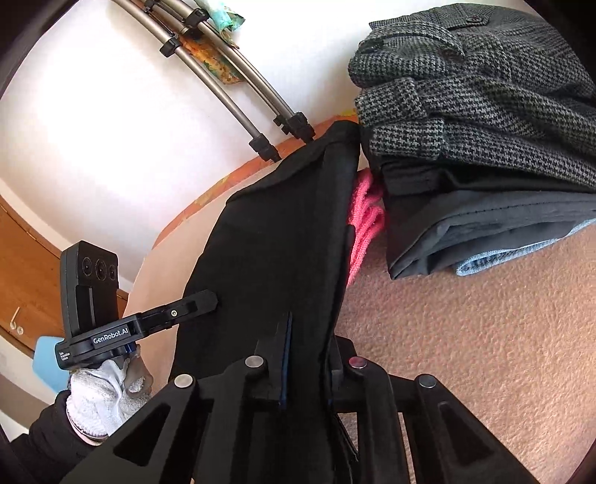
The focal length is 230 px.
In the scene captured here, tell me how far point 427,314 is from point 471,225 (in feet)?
0.17

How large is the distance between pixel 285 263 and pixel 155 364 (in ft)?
0.86

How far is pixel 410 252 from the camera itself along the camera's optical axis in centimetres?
9.4

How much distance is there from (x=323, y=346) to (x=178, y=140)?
47.5 cm

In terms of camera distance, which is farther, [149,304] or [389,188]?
[149,304]

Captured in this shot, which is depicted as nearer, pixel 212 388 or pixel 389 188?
pixel 212 388

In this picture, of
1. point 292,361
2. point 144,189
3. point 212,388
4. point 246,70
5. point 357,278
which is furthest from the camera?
point 144,189

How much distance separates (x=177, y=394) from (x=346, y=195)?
0.11 metres

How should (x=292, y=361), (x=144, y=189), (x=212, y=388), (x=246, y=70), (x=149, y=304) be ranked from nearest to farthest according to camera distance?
(x=212, y=388) < (x=292, y=361) < (x=246, y=70) < (x=149, y=304) < (x=144, y=189)

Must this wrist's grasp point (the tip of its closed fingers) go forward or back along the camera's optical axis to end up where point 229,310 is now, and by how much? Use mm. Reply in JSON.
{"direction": "forward", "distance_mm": 45}

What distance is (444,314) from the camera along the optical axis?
0.326 feet

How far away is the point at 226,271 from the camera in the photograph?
196 millimetres

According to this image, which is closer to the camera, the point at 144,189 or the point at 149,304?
the point at 149,304

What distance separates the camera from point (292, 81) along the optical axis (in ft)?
0.86

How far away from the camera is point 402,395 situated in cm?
6.3

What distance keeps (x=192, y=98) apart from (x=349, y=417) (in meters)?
0.46

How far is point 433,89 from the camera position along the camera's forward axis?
6.2 cm

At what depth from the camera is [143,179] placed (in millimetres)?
486

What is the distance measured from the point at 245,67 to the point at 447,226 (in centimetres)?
27.7

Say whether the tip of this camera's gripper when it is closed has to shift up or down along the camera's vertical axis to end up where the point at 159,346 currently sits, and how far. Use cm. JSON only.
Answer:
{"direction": "down", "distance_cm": 8.9}

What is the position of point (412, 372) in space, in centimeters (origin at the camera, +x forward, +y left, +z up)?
(9.5, -5.5, -5.6)

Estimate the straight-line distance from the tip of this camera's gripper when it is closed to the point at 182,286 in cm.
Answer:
24.5

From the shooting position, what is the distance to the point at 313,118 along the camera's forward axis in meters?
0.32

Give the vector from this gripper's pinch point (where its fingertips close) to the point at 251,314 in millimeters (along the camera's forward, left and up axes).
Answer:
(28, 37, -3)

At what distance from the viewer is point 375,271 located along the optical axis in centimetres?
13.7

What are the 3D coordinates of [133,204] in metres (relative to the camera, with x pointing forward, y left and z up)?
(0.593, 0.553, 0.179)

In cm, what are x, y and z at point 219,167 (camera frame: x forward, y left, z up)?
(44.0, 17.6, 19.5)
